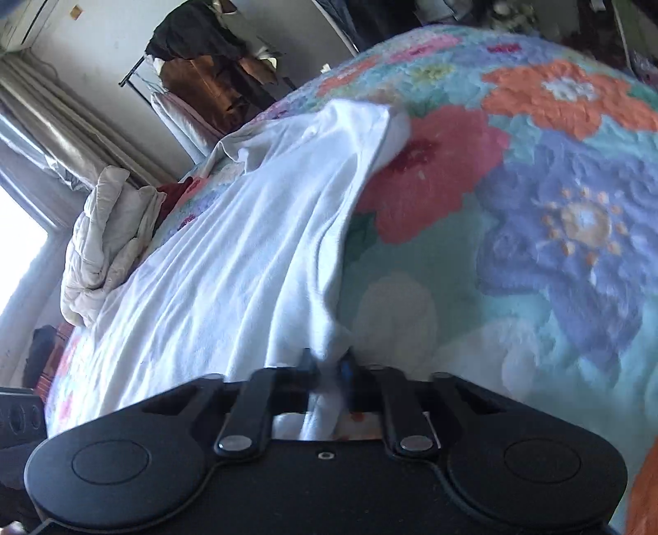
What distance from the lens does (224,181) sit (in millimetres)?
500

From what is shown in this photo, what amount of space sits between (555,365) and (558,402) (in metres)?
0.02

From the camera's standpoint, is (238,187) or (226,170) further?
(226,170)

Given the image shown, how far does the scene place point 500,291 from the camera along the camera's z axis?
0.13 meters

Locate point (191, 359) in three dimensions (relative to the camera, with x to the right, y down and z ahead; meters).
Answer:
(-0.108, 0.060, 0.226)

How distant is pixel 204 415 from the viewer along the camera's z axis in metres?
0.07

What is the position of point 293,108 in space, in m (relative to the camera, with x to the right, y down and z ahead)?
(-0.067, -0.373, 0.570)

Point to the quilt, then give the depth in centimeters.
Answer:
[535, 206], 14.0 centimeters

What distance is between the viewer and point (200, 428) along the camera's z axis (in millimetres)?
63

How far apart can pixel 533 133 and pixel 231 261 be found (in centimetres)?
27.7

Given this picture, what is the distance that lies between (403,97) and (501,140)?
169mm

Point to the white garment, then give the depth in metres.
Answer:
(247, 255), 0.265 metres

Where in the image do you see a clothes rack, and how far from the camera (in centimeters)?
(214, 70), 89.3 centimeters

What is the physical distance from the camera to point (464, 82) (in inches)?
9.83

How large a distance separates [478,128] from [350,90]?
12.37 inches

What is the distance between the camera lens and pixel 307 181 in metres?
0.26

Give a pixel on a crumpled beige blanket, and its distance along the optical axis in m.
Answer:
[107, 239], 0.556 m

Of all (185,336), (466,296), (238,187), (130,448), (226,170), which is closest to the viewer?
(130,448)

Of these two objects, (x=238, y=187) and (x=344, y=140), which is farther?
(x=238, y=187)

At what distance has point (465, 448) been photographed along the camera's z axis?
2.01 inches

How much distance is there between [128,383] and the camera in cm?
27.9
